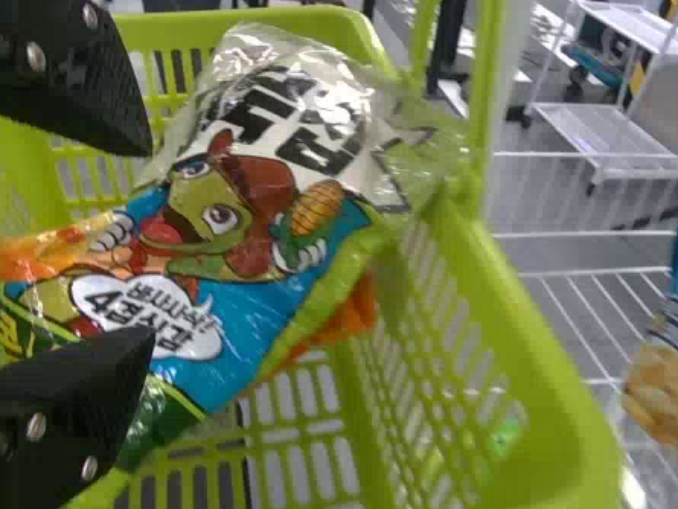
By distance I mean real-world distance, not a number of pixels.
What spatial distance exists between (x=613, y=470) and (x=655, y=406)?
0.208m

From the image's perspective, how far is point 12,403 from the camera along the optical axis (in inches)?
5.04

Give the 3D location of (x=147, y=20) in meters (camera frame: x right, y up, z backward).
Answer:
(-0.118, 0.144, -0.369)

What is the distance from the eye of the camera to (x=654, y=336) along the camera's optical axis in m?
0.369

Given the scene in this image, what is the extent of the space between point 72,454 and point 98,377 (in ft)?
0.058

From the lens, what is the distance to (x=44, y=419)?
13.0 centimetres

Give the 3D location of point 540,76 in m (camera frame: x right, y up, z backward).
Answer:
(0.954, 0.845, -2.783)

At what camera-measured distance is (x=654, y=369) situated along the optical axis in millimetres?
361

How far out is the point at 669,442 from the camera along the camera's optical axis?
0.352 meters

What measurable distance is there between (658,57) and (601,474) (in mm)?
1885

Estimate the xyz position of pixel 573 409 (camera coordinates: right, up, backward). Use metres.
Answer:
(0.077, -0.051, -0.195)

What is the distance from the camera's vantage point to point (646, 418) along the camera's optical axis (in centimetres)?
36.5

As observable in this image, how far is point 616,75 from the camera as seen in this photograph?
254.4 centimetres

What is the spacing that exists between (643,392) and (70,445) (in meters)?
0.342

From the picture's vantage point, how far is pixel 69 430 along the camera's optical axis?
137mm

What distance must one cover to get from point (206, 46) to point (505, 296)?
265mm

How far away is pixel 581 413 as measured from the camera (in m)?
0.195

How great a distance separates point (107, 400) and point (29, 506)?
1.11 inches
